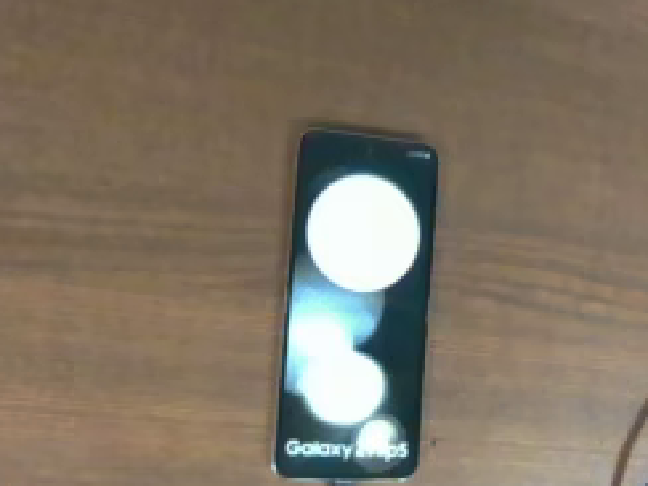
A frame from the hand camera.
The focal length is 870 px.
Is the gap between the camera and pixel x=258, y=330 smaller than 300 mm? (Y/N) -> N.
I want to know how far pixel x=163, y=463 is from the camera. I need it in mm. -> 398
How far apart are pixel x=253, y=479 and pixel x=564, y=86 in real space, point to point? I need it in mm. -> 257
